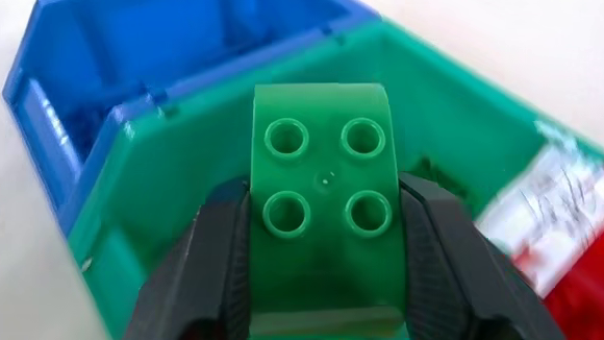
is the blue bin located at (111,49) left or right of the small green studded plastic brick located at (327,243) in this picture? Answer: Left
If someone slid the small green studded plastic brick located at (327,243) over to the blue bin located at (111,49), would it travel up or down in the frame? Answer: Up
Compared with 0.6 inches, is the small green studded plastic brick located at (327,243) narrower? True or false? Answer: False
